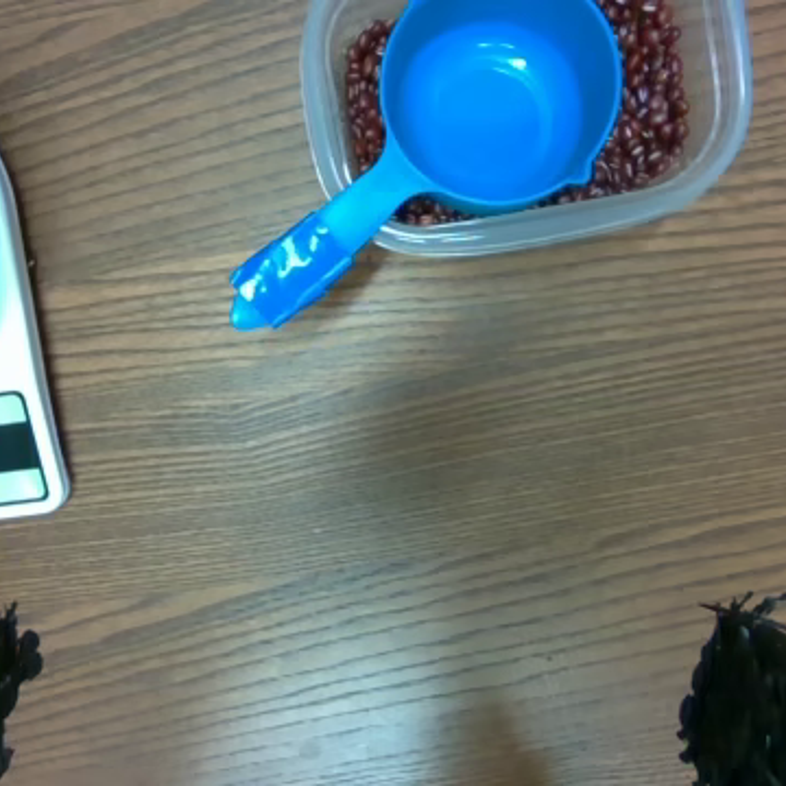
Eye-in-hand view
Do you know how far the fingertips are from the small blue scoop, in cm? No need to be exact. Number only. 26
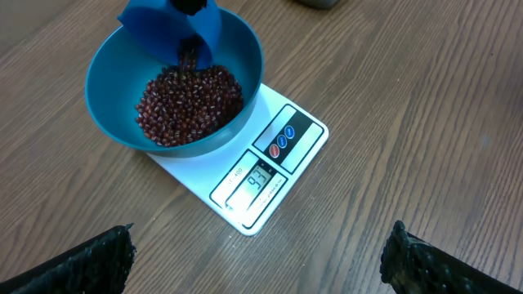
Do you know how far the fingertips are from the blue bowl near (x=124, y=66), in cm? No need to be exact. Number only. 27
